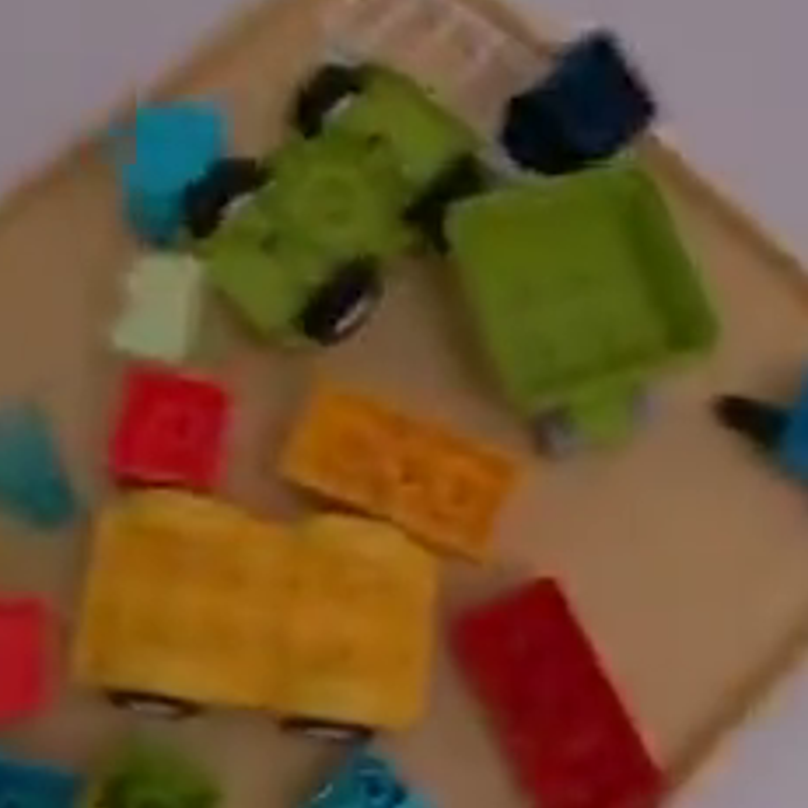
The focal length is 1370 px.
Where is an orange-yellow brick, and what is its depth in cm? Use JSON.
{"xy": [407, 466], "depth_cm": 39.4}
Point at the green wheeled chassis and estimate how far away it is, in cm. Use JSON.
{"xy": [337, 211], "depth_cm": 41.7}
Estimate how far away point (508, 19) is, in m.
0.46
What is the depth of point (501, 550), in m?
0.41
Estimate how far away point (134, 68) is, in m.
0.46
